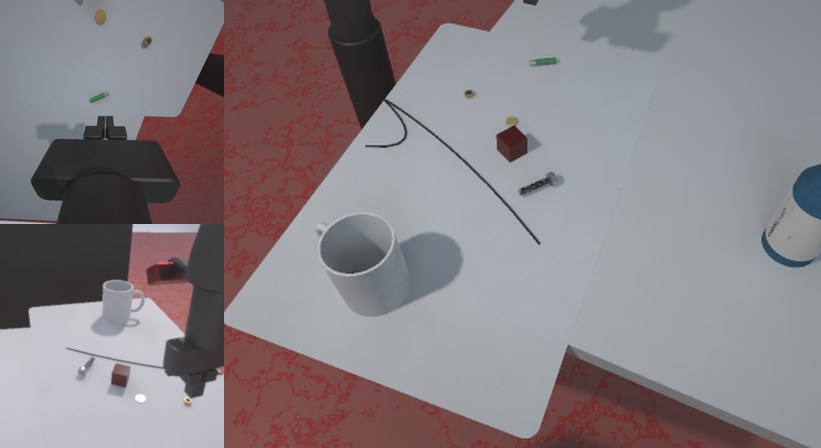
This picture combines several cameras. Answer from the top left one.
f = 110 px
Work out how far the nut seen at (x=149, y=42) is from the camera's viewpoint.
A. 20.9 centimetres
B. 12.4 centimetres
A
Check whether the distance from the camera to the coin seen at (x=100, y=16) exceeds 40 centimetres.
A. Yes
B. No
B
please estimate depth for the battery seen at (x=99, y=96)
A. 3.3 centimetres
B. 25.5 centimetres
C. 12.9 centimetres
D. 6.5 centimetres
B
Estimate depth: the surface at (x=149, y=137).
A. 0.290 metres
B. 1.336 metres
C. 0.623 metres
B
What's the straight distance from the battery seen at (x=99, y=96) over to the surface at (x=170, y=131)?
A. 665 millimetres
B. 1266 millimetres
B
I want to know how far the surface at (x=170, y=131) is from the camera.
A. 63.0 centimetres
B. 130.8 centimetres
B
